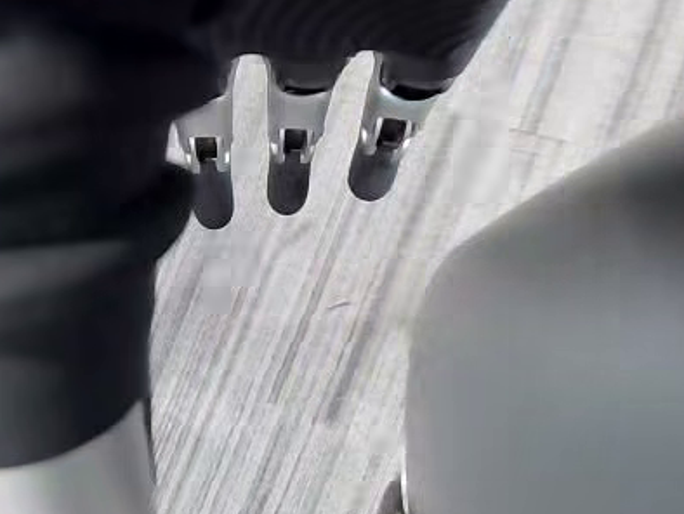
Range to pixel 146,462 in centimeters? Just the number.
6.4

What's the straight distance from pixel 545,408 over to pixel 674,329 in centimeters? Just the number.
3.4

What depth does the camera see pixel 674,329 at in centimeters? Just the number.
12.5

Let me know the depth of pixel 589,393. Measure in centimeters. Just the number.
12.8

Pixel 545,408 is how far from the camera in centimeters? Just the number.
13.8

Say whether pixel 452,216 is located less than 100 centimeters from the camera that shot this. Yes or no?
Yes.

